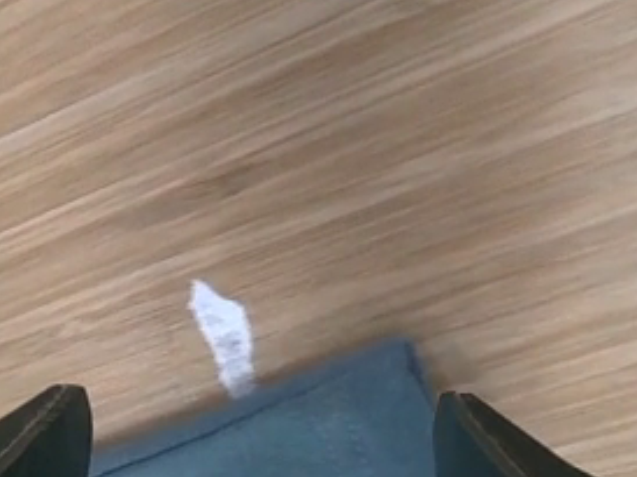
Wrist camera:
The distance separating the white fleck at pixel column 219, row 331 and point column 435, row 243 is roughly 4.7 centimetres.
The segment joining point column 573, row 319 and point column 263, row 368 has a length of 6.0 centimetres.
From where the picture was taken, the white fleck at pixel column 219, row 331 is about 18.2 centimetres away.
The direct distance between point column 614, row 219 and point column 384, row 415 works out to 5.6 centimetres.
